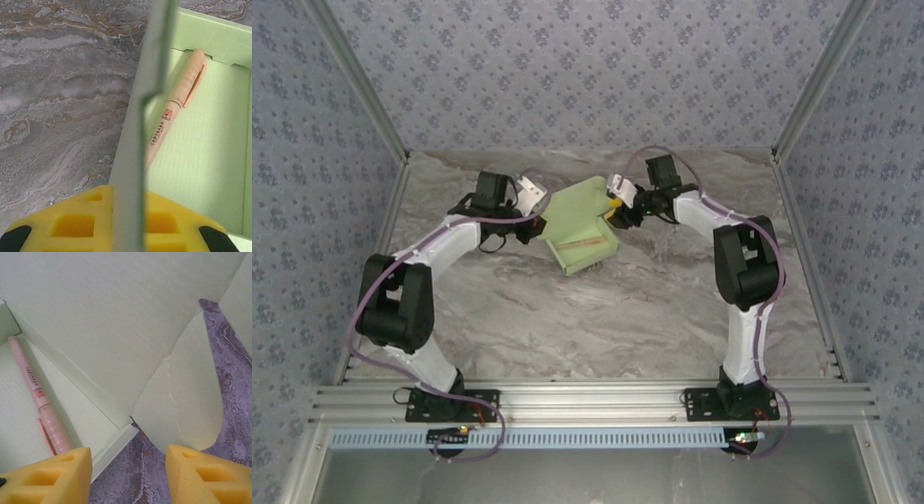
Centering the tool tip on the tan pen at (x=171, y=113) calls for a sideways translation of 45 mm right.
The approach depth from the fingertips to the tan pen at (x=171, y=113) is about 112 mm.
